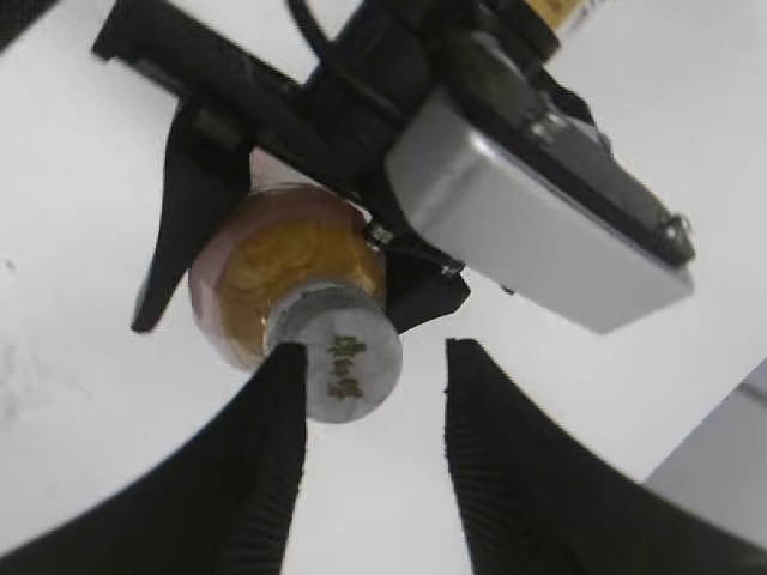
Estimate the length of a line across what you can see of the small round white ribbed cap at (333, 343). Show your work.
Actual span ≈ 3.6 cm
Endpoints: (298, 288), (374, 409)
Apparent span = √((374 − 298)² + (409 − 288)²) = 143 px
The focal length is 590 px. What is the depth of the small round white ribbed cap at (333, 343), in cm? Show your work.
Distance = focal length × actual span / apparent span = 590 × 3.6 / 143 = 14.9 cm
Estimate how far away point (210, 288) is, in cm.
17.9
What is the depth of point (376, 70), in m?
0.154
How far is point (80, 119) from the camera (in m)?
0.295
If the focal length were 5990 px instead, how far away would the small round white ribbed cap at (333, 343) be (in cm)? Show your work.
Distance = focal length × actual span / apparent span = 5990 × 3.6 / 143 = 150.8 cm
